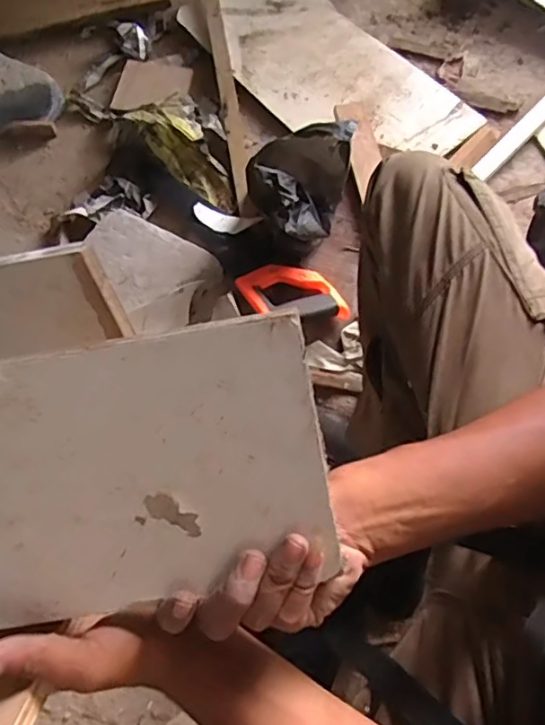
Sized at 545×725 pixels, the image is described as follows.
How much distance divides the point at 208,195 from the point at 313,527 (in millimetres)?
732

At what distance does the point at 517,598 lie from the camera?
0.42 meters

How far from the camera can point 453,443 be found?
0.38 metres

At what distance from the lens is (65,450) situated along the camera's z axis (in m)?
0.31

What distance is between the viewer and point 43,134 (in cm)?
97.6

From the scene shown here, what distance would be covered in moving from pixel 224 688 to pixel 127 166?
791 millimetres

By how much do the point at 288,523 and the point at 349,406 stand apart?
51.2 cm

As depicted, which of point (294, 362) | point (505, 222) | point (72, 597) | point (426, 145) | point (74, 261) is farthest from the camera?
point (426, 145)

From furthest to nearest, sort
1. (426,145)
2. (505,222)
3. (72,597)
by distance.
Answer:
(426,145)
(505,222)
(72,597)

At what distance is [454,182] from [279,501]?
40.7cm

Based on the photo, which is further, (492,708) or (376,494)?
(492,708)

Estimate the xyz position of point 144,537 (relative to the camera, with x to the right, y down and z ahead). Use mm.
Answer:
(-70, 94, 330)

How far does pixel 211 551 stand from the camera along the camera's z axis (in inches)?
12.98

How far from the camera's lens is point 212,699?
0.36 meters

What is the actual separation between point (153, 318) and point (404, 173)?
1.279 ft

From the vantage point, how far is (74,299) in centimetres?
42.3

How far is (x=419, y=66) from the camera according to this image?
1.01 metres

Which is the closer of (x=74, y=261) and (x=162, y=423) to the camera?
(x=162, y=423)

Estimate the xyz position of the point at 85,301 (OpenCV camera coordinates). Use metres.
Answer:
(-0.135, -0.046, 0.420)

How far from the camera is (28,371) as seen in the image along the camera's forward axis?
0.987 feet

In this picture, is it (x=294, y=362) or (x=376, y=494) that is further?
(x=376, y=494)

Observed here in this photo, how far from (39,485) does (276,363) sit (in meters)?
0.14

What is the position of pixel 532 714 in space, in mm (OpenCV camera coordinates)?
(164, 220, 392)
